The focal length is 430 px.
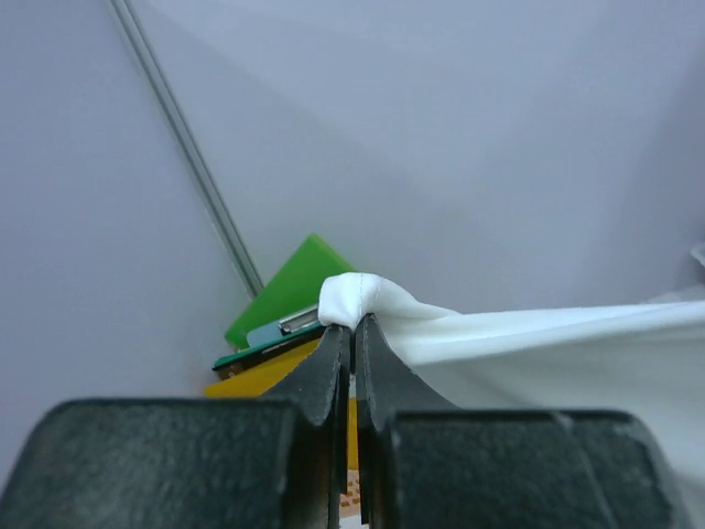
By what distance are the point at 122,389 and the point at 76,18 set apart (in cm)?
53.9

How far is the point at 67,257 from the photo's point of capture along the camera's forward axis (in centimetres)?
47.1

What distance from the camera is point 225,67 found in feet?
2.482

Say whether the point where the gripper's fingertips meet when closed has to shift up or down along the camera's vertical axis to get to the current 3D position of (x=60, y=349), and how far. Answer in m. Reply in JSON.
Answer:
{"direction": "down", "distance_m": 0.065}

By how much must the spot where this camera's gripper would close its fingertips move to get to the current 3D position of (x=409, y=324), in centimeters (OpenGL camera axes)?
(1.9, -0.2, -0.2)

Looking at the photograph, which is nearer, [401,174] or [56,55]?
[56,55]

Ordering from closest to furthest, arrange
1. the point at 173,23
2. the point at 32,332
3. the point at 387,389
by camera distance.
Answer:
the point at 387,389 → the point at 32,332 → the point at 173,23

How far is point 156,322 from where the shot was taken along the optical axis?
0.583 meters

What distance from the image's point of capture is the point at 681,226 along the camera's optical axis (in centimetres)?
87.5

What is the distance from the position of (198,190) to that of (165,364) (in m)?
0.375

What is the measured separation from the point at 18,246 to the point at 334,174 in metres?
0.528

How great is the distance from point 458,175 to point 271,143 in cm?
36.2

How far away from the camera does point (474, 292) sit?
938 mm

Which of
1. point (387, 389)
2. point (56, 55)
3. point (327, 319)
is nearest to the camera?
point (387, 389)

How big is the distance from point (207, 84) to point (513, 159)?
582 millimetres

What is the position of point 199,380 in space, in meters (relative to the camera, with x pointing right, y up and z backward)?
(-0.235, -0.170, -0.637)

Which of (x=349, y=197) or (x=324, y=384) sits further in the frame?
(x=349, y=197)

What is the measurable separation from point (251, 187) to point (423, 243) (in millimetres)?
361

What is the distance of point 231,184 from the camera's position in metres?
0.839

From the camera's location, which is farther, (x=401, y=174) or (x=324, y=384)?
(x=401, y=174)

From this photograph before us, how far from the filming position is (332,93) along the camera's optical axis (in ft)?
2.538

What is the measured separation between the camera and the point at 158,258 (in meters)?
0.633

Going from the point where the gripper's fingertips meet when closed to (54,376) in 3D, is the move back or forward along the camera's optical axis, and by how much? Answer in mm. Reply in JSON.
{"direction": "forward", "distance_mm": 262}

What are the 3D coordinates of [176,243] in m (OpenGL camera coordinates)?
(-0.293, 0.037, -0.693)

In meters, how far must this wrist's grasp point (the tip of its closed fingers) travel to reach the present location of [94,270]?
0.469

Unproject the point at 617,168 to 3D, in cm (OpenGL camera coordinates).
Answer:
(50.0, 19.0, -82.7)

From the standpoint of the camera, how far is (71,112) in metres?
0.549
